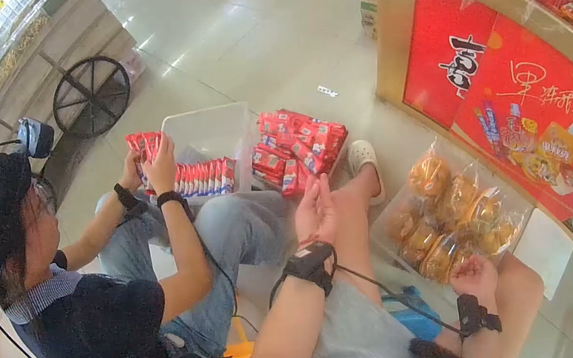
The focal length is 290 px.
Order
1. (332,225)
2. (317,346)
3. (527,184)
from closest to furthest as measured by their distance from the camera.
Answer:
(317,346) → (332,225) → (527,184)

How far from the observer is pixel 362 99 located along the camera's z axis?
1212mm

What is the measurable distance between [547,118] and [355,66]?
0.874 metres

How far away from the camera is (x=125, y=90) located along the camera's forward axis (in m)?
1.479

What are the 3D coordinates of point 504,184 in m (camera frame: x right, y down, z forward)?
(0.870, 0.005, 0.936)

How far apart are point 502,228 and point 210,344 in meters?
0.717

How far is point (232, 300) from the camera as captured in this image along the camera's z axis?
0.623 metres

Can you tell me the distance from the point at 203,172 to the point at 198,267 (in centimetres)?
40.7

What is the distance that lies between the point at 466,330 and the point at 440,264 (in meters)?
0.292

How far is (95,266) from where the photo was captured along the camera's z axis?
0.654 meters

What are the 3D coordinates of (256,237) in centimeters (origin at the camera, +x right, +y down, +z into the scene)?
(-7.2, 13.9, 68.2)

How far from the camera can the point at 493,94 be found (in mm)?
677

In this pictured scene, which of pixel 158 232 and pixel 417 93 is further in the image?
pixel 417 93

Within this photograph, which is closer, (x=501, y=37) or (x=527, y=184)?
(x=501, y=37)

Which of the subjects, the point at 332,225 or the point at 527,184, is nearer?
the point at 332,225

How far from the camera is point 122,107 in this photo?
1.532 meters

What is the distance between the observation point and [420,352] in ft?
1.137

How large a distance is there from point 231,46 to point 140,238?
3.879 feet

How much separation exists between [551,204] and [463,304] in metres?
0.839

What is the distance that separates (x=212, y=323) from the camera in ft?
1.947

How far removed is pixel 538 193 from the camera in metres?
0.801

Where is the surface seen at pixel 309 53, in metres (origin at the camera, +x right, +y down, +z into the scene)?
(0.104, -0.615, 1.332)

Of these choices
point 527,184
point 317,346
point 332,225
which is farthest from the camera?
point 527,184
